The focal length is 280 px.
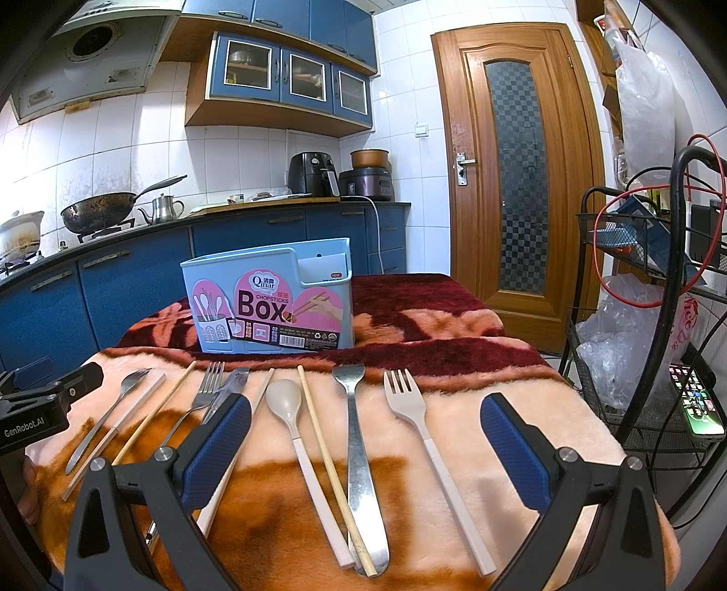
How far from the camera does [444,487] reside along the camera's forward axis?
4.68 inches

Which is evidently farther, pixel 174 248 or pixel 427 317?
pixel 174 248

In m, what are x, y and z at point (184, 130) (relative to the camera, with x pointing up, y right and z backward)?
(0.894, -0.870, -0.912)

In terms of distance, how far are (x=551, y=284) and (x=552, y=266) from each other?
0.10 m

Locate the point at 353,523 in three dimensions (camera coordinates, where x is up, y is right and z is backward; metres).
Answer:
(-0.095, -0.005, -0.102)

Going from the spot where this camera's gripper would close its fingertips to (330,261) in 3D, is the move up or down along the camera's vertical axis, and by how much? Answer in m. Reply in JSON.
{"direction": "up", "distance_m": 0.097}

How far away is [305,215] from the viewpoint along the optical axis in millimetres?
1031

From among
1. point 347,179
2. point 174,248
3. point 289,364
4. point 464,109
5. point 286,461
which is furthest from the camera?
point 347,179

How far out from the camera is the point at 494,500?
107 mm

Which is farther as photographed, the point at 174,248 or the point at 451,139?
the point at 451,139

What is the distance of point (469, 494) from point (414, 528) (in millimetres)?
34

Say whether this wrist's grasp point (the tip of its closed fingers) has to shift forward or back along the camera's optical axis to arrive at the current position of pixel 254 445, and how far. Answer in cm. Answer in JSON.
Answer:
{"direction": "forward", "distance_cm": 2.8}

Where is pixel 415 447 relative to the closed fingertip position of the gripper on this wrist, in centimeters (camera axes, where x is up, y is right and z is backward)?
(-4.3, 3.0, -2.4)

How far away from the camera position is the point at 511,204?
45.89 inches

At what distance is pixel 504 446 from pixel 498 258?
1.41 metres

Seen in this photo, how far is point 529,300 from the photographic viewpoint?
1265 mm

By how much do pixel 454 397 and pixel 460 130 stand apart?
1451 mm

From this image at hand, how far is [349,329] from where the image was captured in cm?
28.9

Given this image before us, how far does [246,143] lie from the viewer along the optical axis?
119.7 centimetres

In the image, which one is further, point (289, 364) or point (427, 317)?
point (427, 317)

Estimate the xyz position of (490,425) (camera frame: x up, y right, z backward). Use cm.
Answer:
(-4.4, 5.1, -9.8)

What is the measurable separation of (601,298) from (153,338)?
5.436 ft

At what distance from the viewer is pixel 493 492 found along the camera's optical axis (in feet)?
0.37

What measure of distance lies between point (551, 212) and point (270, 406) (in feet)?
4.70

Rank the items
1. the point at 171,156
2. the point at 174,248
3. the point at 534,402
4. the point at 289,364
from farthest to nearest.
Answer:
the point at 171,156 → the point at 174,248 → the point at 289,364 → the point at 534,402

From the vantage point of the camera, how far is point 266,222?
0.90 m

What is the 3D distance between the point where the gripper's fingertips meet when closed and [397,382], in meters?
0.09
